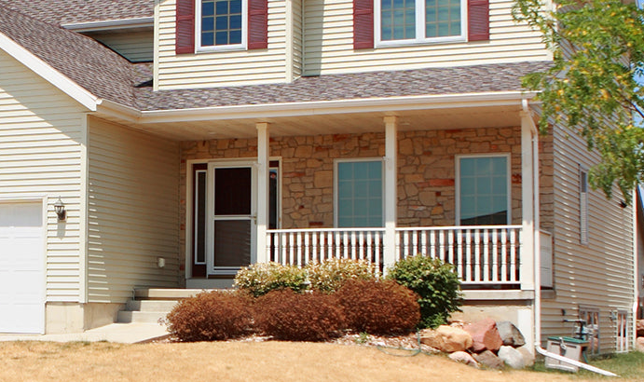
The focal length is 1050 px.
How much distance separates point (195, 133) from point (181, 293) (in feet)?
9.89

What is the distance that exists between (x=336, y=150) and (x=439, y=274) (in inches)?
157

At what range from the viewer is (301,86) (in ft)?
60.9

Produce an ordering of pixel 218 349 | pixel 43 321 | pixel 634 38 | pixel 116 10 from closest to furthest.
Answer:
pixel 634 38 → pixel 218 349 → pixel 43 321 → pixel 116 10

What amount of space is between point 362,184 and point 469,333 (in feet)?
14.6

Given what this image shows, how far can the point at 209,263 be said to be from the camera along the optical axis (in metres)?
19.7

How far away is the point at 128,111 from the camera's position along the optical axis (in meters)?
17.8

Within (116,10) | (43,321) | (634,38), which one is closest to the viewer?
(634,38)

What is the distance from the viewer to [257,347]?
14.4 meters

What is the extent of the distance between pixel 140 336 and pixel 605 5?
1070 centimetres

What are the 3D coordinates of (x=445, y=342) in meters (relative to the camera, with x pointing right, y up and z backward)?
(1.76, -2.16, -14.92)

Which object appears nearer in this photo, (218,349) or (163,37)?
(218,349)

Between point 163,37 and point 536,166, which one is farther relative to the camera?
point 163,37

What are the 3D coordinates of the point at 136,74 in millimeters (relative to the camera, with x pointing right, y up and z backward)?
(-3638, 2293, -20914)

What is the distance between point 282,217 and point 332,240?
5.40 ft

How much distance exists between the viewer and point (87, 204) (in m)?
17.5

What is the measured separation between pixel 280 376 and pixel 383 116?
6014mm

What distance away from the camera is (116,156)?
18.4 metres

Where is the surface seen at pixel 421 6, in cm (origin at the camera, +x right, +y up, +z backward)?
(178, 327, -1883)

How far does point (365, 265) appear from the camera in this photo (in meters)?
16.6

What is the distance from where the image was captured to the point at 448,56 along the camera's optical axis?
1858cm

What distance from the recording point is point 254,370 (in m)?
12.9
